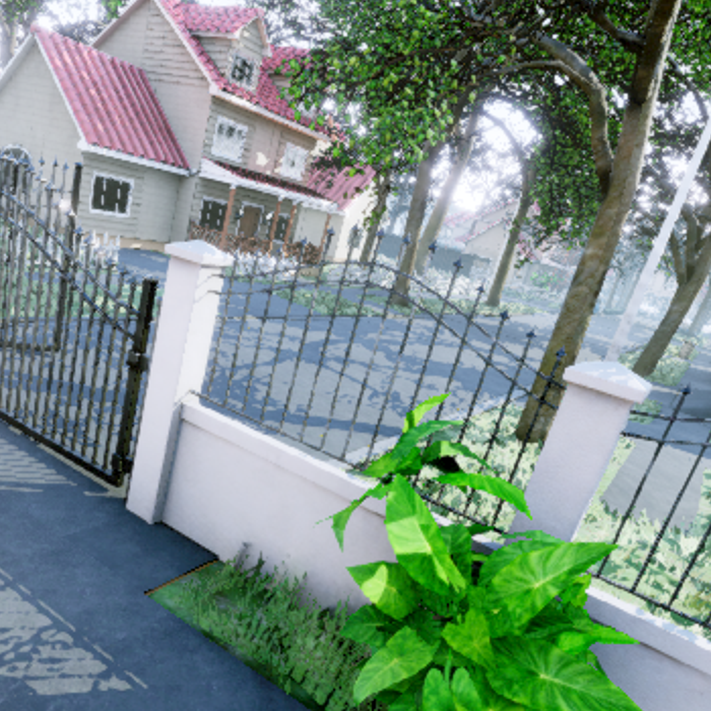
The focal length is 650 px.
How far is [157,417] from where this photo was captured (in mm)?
5671

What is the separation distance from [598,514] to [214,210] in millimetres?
22506

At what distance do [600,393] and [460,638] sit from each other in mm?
1914

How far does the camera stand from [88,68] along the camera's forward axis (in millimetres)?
23957

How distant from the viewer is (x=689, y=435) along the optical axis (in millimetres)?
17074

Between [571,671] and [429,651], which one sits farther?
[429,651]

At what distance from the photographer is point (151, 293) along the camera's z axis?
5.82 m

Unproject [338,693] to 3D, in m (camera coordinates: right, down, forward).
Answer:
(-0.12, 2.30, 4.19)

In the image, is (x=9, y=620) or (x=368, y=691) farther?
(x=9, y=620)

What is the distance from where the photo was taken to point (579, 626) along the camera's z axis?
12.4 ft

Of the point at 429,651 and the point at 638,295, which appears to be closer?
the point at 429,651

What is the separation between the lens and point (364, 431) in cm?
1066

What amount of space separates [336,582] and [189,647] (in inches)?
51.0

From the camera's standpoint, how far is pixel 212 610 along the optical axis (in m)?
4.88

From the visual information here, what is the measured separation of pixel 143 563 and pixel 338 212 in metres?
41.5

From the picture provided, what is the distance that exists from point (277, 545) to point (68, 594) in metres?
1.74

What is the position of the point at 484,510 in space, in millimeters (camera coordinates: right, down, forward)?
(1436, 1843, 7718)

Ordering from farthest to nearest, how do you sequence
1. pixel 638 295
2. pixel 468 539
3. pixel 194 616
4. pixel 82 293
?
pixel 638 295
pixel 82 293
pixel 194 616
pixel 468 539

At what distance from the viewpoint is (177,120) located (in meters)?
26.7

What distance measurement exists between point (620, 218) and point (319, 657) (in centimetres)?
930

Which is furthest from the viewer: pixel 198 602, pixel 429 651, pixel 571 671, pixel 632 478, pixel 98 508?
pixel 632 478

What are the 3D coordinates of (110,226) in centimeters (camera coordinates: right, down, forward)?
(-935, -480, 2416)

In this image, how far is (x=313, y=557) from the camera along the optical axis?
515cm
